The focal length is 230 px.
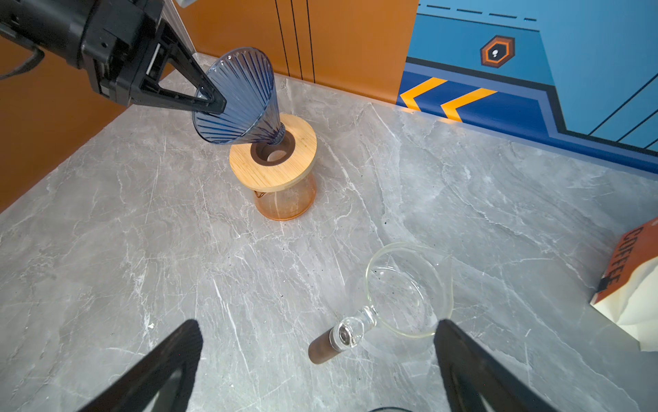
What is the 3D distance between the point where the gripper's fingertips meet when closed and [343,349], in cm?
12.8

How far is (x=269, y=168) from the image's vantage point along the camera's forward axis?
0.965 feet

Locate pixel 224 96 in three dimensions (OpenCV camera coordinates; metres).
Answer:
(-0.106, -0.106, 0.256)

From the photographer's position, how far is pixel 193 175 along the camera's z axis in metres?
0.429

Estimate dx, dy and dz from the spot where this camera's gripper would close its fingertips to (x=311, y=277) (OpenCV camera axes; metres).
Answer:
(-0.012, 0.053, 0.229)

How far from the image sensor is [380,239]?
343 millimetres

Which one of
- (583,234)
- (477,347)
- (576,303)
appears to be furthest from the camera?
(583,234)

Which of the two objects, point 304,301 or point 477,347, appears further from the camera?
point 304,301

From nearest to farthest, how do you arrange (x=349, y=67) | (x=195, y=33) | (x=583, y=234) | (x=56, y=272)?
(x=583, y=234), (x=56, y=272), (x=349, y=67), (x=195, y=33)

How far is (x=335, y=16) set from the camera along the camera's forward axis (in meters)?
0.434

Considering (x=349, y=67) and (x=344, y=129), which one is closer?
(x=344, y=129)

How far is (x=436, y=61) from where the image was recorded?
1.352ft

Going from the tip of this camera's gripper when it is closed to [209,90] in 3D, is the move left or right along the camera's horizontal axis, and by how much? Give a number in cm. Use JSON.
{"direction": "left", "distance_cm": 11.3}

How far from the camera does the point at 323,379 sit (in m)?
0.267

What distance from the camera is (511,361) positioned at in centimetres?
26.2

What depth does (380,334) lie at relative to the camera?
284 mm

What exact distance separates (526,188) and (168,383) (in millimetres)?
479

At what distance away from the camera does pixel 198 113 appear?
0.793 ft

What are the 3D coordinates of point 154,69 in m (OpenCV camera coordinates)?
(-0.145, -0.106, 0.201)

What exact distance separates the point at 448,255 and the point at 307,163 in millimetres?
230

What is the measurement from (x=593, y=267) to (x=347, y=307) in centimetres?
32.7

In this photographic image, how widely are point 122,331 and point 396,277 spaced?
1.228 ft

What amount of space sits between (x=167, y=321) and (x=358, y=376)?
256 millimetres

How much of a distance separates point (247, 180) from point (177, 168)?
23.8cm

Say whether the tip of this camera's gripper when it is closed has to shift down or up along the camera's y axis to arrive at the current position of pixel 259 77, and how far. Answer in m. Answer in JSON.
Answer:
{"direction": "up", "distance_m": 0.172}

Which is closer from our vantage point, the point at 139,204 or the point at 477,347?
the point at 477,347

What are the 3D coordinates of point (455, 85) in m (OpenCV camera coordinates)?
(0.249, -0.196, 0.425)
